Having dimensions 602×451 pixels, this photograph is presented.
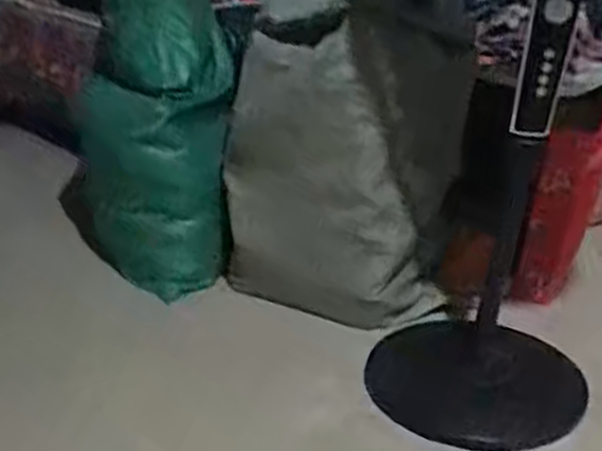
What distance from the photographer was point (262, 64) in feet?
5.696

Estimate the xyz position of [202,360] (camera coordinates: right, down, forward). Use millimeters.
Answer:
(-149, 205, 1264)

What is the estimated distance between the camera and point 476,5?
1.899m

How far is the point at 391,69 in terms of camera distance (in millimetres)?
1441

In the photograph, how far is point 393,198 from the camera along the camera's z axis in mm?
1558

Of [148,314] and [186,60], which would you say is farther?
[186,60]

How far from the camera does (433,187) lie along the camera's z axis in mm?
1705

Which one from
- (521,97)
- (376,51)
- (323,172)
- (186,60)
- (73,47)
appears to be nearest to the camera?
(521,97)

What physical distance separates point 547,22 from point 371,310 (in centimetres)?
66.2

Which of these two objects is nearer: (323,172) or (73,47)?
(323,172)

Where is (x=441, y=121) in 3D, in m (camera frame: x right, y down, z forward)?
(0.277, -0.205, 1.643)

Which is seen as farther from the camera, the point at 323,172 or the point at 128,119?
the point at 128,119

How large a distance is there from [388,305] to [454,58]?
49.5 centimetres

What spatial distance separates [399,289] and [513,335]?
0.242 meters

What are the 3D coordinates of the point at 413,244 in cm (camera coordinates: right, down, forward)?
(22.2, 3.7, 164.5)

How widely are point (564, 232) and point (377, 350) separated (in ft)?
1.824

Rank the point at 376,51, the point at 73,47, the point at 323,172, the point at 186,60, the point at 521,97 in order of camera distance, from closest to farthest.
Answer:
1. the point at 521,97
2. the point at 376,51
3. the point at 323,172
4. the point at 186,60
5. the point at 73,47

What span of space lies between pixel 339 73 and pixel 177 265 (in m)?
0.783

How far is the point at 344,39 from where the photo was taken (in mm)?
1439

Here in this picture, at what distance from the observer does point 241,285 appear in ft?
5.879

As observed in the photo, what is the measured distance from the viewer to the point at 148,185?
1.927 meters

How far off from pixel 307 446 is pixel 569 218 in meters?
0.888

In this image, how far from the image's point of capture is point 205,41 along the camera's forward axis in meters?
1.843
